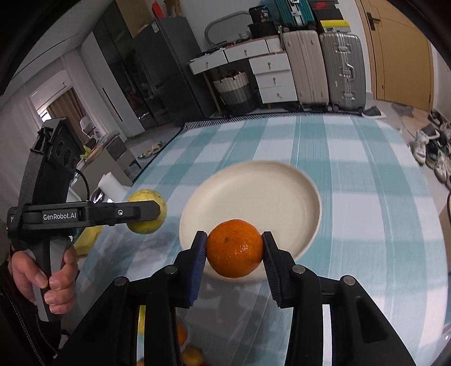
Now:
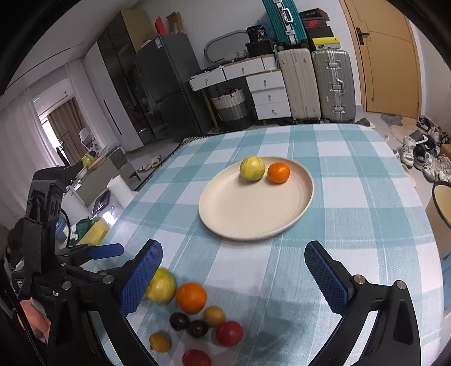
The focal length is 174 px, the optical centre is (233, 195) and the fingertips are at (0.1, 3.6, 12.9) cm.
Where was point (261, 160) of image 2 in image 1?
[255, 169]
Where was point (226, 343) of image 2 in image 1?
out of view
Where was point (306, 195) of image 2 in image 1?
[311, 216]
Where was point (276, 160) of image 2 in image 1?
[275, 167]
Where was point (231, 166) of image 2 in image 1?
[221, 172]
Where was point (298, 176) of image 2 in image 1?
[301, 189]
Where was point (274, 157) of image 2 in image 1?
[273, 161]
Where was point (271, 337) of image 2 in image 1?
out of view
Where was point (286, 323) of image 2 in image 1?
out of view
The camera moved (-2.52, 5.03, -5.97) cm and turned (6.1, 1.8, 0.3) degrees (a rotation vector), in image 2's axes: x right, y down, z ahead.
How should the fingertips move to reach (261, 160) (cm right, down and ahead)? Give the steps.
Same point in image 1: (255, 169)
Lens distortion: small
Corrected for the turn = (255, 169) rotated by (-6.1, -1.8, -0.3) degrees = (249, 188)
Shift in y = 188 - 160 = 28 px
Pixels from centre = 188 - 195 = -7 px
Depth = (focal length * move down - pixels from centre * move ahead) / shift = (174 * 5.03 - (-7) * (-5.97)) / 28 = (875.22 - 41.79) / 28 = 833.43 / 28 = 29.8 cm
Right of the camera = (x - centre x) * depth / focal length = (261 - 233) * 29.8 / 174 = 4.8 cm
Down from the camera = (y - centre y) * depth / focal length = (160 - 195) * 29.8 / 174 = -6.0 cm
From the fingertips = (right, down, depth) - fingertips = (4.8, -6.0, 29.8) - (0.1, 3.6, 12.9) = (4.7, -9.6, 16.9) cm
Would the fingertips close on that exact spot? no
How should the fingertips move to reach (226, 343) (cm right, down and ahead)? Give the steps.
Same point in image 1: out of view, so can't triangulate
Estimated depth ~ 12.5 cm
Right of the camera ~ -0.7 cm
Down from the camera ~ 14.8 cm
From the fingertips = (right, down, depth) - fingertips = (-0.7, 14.8, 12.5) - (0.1, 3.6, 12.9) = (-0.8, 11.2, -0.4) cm
Would the fingertips close on that exact spot? no
